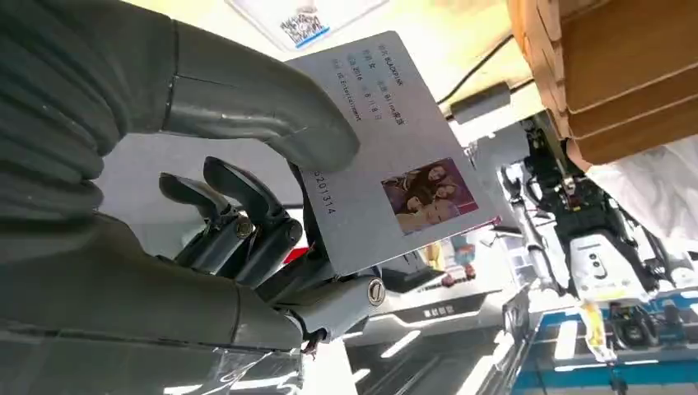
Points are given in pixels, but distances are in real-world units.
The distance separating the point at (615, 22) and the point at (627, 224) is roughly 2.155 m.
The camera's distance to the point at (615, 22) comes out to 0.209 m.
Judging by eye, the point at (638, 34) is 0.202 m from the camera.
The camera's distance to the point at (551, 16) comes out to 0.163 m.
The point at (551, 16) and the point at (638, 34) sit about 0.082 m from each other.
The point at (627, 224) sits 1.888 m from the camera.
